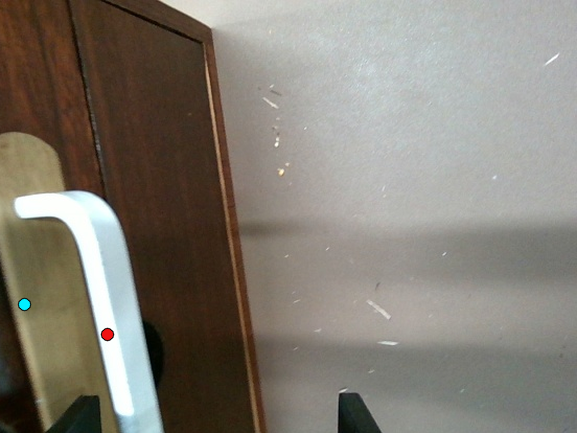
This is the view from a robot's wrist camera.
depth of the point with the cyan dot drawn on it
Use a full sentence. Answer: The point with the cyan dot drawn on it lies at roughly 5.2 inches from the camera.
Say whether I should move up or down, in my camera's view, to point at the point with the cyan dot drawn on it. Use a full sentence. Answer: In the camera picture, the vertical way to aim at the point with the cyan dot drawn on it is up.
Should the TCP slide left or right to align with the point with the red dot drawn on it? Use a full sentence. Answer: Relative to the end effector, the point with the red dot drawn on it falls on the left.
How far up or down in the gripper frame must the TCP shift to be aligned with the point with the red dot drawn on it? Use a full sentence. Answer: Looking through the wrist camera, the vertical separation between the gripper's forward line and the point with the red dot drawn on it is 1.6 inches up.
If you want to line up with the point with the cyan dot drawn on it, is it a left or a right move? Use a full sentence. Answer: The point with the cyan dot drawn on it lies to the gripper's left.
